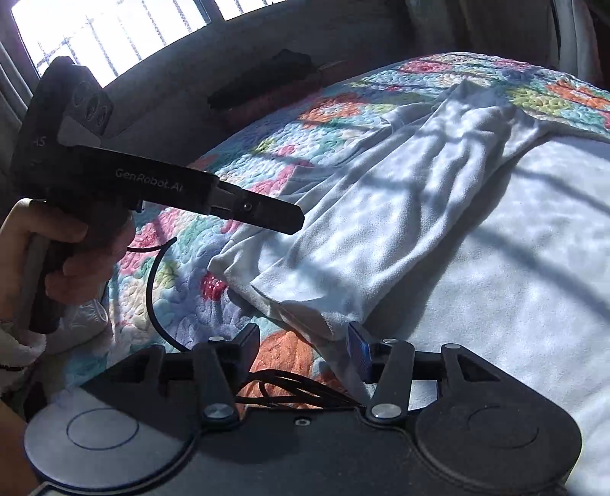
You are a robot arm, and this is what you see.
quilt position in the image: x=183, y=289
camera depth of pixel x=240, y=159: 55.2 cm
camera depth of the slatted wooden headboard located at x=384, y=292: Can't see any slatted wooden headboard
